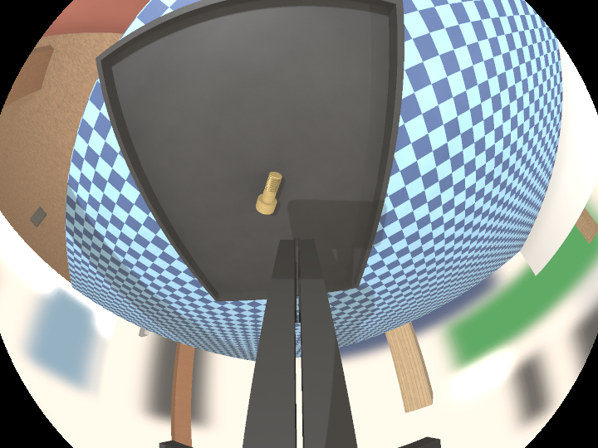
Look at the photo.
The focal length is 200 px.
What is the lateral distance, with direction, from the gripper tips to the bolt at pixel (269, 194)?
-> Left: 20 mm.
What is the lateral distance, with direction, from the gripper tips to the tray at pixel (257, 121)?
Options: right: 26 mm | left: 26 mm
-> left: 26 mm
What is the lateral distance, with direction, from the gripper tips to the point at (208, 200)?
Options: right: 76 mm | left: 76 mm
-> left: 76 mm
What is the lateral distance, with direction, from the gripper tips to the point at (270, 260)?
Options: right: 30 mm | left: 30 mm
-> left: 30 mm
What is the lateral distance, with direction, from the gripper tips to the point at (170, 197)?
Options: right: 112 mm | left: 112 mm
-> left: 112 mm
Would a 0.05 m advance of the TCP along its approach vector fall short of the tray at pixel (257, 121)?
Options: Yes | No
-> Yes
